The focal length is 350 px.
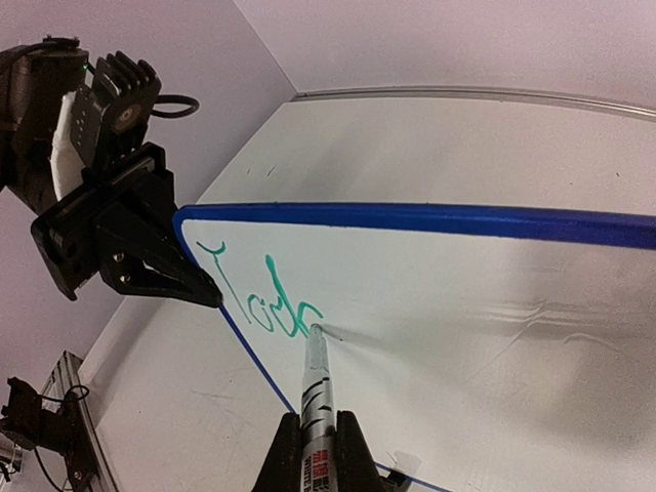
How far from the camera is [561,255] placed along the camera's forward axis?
0.220 feet

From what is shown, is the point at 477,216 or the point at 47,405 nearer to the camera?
the point at 477,216

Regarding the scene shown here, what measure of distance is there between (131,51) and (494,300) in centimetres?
67.1

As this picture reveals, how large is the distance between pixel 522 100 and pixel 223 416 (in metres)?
0.531

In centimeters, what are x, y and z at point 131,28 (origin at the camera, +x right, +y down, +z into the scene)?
(-33.7, -39.1, 48.4)

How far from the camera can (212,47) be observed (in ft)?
1.976

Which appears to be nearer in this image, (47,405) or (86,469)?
(86,469)

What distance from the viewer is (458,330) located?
9.9 cm

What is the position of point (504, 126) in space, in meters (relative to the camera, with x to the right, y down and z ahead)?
(0.226, -0.148, 0.376)

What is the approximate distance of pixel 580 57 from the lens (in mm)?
307

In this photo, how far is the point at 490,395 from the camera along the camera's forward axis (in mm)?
112

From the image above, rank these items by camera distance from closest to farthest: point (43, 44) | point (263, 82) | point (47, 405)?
point (43, 44) → point (47, 405) → point (263, 82)

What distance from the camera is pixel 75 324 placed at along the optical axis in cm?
56.3

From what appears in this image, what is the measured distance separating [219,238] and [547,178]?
32.4 cm

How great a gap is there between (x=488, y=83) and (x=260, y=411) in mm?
518

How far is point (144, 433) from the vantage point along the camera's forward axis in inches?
14.82

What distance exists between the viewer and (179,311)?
1.574ft

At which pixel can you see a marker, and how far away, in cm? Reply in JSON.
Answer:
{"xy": [316, 400], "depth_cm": 9.9}
